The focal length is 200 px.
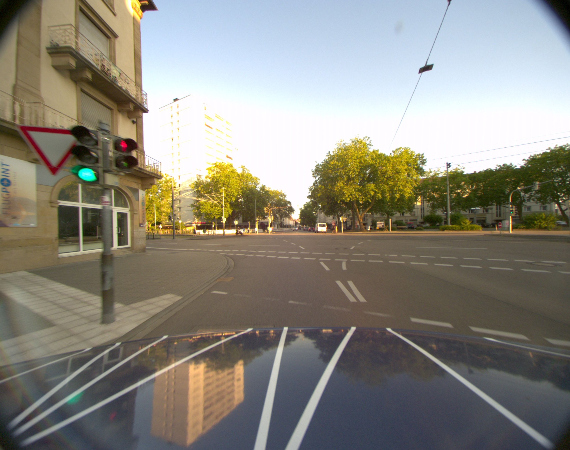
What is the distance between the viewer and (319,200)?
4508cm

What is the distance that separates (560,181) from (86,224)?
81349 mm

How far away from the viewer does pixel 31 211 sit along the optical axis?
6.83 meters

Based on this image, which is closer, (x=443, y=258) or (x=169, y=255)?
(x=443, y=258)

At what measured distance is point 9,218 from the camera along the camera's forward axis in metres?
6.30

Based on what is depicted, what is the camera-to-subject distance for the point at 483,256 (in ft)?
29.9

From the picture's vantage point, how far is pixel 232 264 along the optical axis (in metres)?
9.45

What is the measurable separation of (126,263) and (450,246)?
17938 millimetres

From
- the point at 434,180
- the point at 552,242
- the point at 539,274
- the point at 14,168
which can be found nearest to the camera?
the point at 539,274

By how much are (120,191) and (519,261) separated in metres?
18.2

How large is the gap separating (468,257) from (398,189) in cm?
3261

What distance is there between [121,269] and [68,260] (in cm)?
230

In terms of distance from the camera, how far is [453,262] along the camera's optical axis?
785cm

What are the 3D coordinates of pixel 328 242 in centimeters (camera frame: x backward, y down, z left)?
(-1748, 131, -373)

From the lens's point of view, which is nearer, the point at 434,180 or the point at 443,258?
the point at 443,258

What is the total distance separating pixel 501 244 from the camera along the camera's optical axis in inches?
491

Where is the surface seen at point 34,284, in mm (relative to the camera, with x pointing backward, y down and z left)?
(-5643, 1613, 7093)

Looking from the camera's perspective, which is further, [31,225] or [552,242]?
[552,242]

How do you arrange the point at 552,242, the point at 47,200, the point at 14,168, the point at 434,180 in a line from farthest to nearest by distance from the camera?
1. the point at 434,180
2. the point at 552,242
3. the point at 47,200
4. the point at 14,168

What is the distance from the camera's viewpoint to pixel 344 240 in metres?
18.6

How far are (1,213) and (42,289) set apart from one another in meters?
3.21

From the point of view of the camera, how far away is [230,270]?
26.8 feet

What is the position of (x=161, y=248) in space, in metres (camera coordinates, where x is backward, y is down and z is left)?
(-17.91, 1.87, 11.18)
